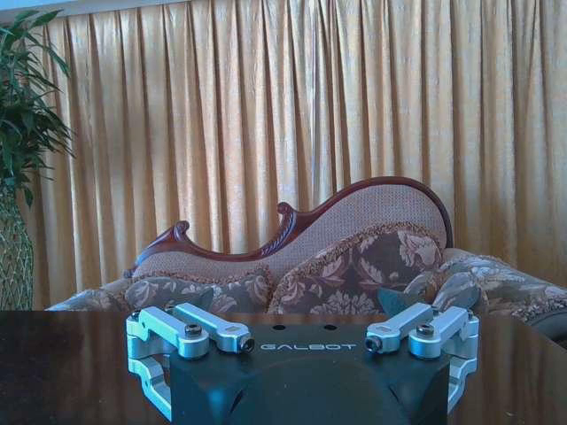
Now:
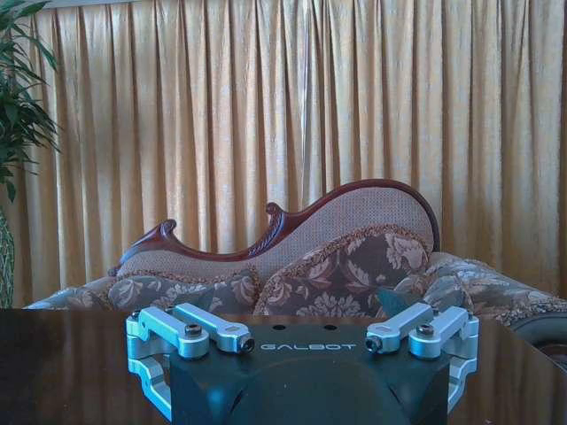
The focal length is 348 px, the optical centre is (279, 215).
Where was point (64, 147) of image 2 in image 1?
[77, 152]
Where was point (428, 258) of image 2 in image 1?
[441, 255]
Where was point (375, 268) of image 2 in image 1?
[388, 266]
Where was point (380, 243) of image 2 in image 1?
[393, 241]
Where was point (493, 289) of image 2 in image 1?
[508, 285]
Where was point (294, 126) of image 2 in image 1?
[303, 125]
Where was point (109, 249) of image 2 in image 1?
[123, 251]
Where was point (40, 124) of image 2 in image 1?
[54, 130]
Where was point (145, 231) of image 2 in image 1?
[159, 233]
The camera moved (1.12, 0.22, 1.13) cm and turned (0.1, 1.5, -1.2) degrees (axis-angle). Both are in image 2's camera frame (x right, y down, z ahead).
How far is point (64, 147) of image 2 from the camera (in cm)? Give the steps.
Same point in image 1: (77, 152)
Lens distortion: small
Without the rotation = (77, 152) rotated by (-0.1, -1.5, 1.2) degrees = (66, 147)
Parallax in x = 66 − 64 = 2 px, too small to triangulate
Estimated depth ≈ 245.3 cm
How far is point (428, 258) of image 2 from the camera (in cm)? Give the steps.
Same point in image 1: (441, 255)
Lens distortion: small
Without the rotation = (441, 255) rotated by (-0.1, -1.5, 1.2) degrees = (429, 258)
Parallax in x = 429 − 428 = 1 px, too small to triangulate
Estimated depth ≈ 145.2 cm
